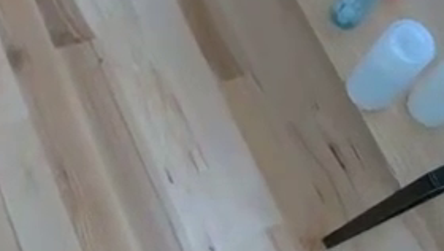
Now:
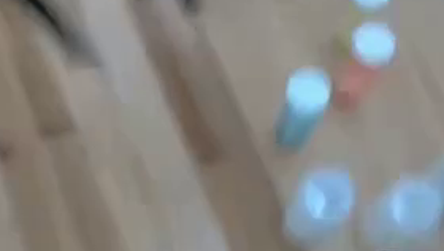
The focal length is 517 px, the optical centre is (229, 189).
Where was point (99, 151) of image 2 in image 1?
[117, 60]
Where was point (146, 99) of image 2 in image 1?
[163, 12]
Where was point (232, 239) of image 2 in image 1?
[255, 148]
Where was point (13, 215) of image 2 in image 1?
[29, 119]
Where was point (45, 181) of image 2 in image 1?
[62, 87]
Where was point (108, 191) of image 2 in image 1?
[129, 99]
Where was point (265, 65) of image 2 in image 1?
out of view
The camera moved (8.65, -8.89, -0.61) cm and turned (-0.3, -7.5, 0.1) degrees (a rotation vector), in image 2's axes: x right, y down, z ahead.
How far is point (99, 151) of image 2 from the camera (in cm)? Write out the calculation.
Same point in image 1: (117, 60)
Lens distortion: small
Corrected for the turn = (117, 60) rotated by (0.3, 7.5, -0.1) degrees = (186, 60)
Shift in y = 60 - 151 = -91 px
Pixels from centre = 60 - 189 = -129 px
Depth = (focal length * move down - pixels from centre * move ahead) / shift = (517 * (-8.89) - (-129) * (-0.61)) / (-91) = (-4596.13 - 78.69) / (-91) = -4674.82 / (-91) = 51.4 cm
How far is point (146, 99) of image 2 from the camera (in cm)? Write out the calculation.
Same point in image 1: (163, 12)
Lens distortion: small
Corrected for the turn = (163, 12) rotated by (0.3, 7.5, -0.1) degrees = (231, 10)
Shift in y = 10 - 99 = -89 px
Pixels from centre = 10 - 189 = -179 px
Depth = (focal length * move down - pixels from centre * move ahead) / shift = (517 * (-8.89) - (-179) * (-0.61)) / (-89) = (-4596.13 - 109.19) / (-89) = -4705.32 / (-89) = 52.9 cm
